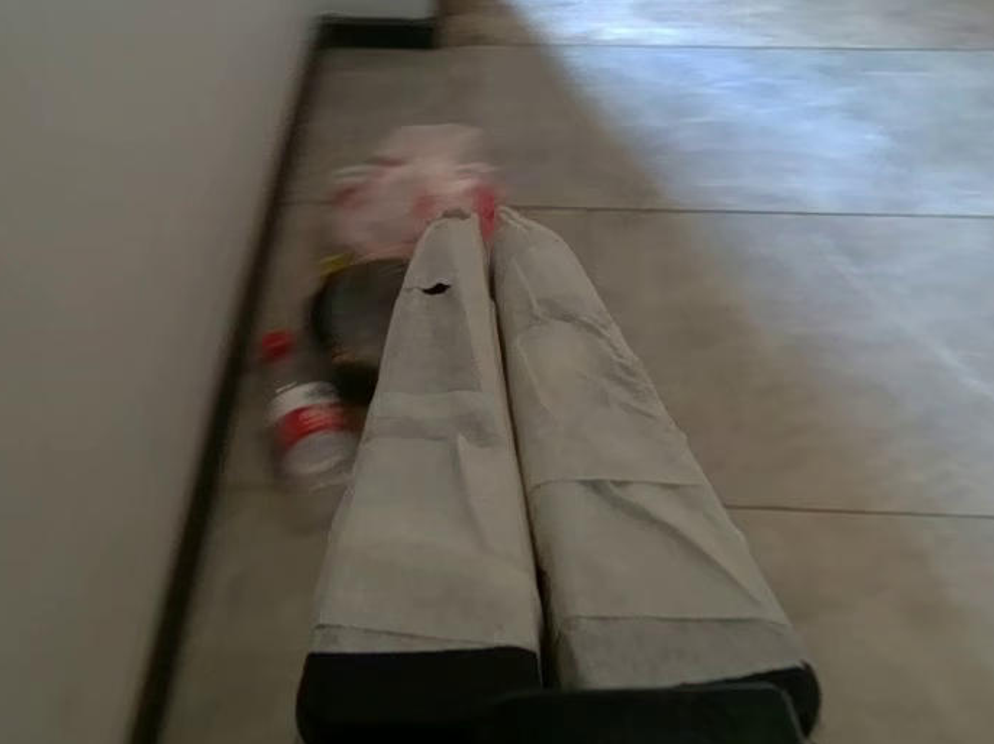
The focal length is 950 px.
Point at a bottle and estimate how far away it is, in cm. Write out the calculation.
Position in the image: (315, 437)
Endpoints: (270, 414), (340, 402)
Apparent size = sqrt((340 - 270)**2 + (414 - 402)**2) = 71 px
Real size ~ 6.6 cm
Distance from the camera = focal length * real size / apparent size = 950 * 6.6 / 71 = 88.3 cm
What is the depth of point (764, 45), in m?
1.39
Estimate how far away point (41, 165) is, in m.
0.55
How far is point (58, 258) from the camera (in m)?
0.57
